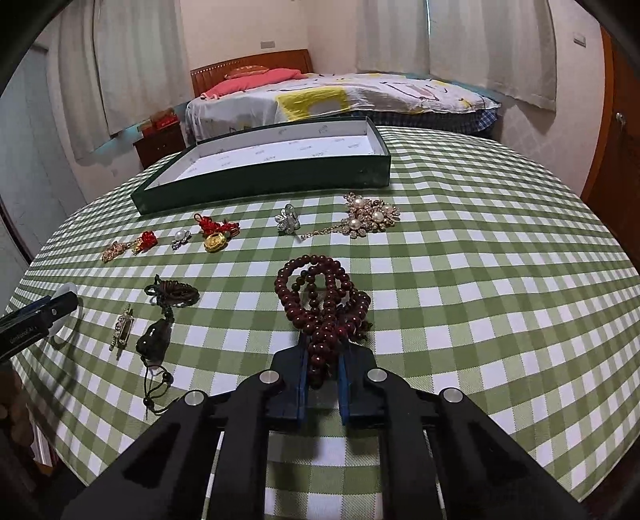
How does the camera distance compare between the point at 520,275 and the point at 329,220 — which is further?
the point at 329,220

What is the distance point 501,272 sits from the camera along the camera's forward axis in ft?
0.48

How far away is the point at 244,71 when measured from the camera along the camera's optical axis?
1635mm

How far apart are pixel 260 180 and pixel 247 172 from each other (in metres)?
0.02

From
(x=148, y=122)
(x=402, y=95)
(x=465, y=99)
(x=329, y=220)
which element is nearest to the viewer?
(x=329, y=220)

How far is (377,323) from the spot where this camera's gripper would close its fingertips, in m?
0.03

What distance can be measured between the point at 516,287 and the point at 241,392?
0.589 ft

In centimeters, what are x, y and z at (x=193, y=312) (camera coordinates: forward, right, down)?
(15.0, -8.8, 3.0)

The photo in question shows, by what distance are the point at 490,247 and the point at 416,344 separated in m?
0.11

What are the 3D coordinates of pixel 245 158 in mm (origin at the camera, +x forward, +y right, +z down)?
(352, -125, -176)

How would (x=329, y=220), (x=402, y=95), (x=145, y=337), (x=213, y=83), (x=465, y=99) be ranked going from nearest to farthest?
1. (x=145, y=337)
2. (x=329, y=220)
3. (x=402, y=95)
4. (x=465, y=99)
5. (x=213, y=83)

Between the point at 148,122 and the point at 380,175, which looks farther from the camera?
the point at 148,122

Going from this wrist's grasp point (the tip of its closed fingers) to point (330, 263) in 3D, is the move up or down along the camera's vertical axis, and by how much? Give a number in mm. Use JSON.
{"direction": "up", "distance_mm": 39}

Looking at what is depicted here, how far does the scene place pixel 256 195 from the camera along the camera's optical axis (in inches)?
9.98

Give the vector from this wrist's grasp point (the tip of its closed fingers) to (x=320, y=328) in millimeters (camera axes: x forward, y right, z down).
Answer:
(-21, -2, -10)

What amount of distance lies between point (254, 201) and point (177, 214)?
0.10 metres

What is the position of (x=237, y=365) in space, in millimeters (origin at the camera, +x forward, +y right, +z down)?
(122, -47, 53)

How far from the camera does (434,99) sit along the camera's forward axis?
0.79 m

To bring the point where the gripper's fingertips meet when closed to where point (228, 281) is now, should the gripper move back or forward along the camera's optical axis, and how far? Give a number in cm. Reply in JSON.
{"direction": "forward", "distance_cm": 3.8}

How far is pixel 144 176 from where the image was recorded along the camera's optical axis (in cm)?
42.5

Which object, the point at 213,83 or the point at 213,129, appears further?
the point at 213,83

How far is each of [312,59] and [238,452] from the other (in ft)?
10.64

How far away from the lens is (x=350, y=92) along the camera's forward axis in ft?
1.91

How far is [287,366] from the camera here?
8.7cm

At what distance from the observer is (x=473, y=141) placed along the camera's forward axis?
1.333 feet

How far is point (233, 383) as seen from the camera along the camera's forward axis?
114 millimetres

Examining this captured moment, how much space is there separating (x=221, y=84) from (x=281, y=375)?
2491mm
